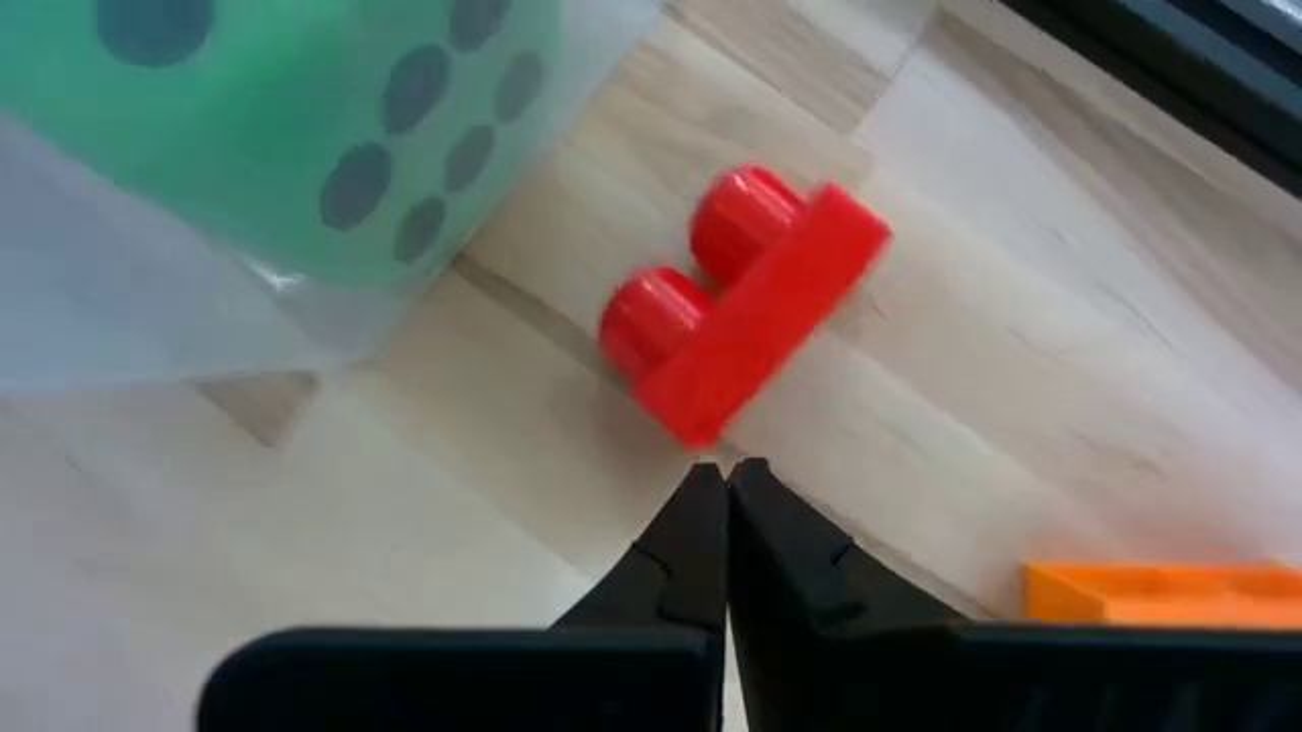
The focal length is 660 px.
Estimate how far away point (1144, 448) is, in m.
0.167
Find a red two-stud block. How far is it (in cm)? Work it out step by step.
Pixel: (698, 346)
Edge pixels: (636, 398), (828, 185)
Apparent size = sqrt((828 - 636)^2 + (398 - 185)^2) = 287 px
Physical size: about 6.1 cm
Depth = focal length * physical size / apparent size = 660 * 6.1 / 287 = 14.0 cm
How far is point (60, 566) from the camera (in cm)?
17.4
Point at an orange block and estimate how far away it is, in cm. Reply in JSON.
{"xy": [1176, 596], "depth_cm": 14.1}
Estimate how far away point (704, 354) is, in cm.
14.1
